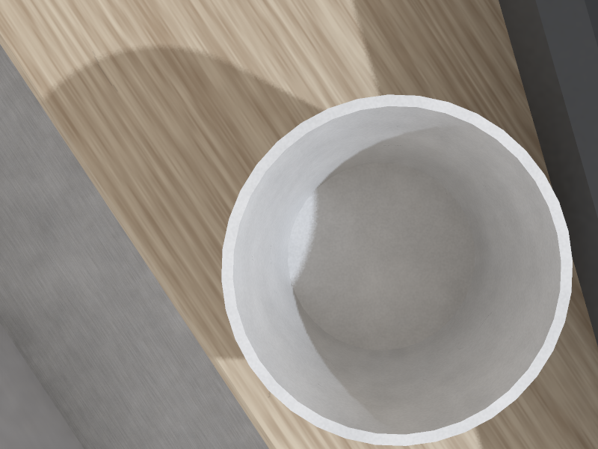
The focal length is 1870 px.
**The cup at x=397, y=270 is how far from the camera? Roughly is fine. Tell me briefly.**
Measured from the camera, the cup at x=397, y=270 is 0.58m away.

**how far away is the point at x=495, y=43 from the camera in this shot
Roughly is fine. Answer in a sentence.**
The range from the camera to the point at x=495, y=43 is 0.59m.

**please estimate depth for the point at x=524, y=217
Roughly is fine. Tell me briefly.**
Measured from the camera, the point at x=524, y=217 is 0.52m away.

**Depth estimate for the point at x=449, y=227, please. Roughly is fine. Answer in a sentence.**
Judging by eye, the point at x=449, y=227 is 0.58m from the camera.

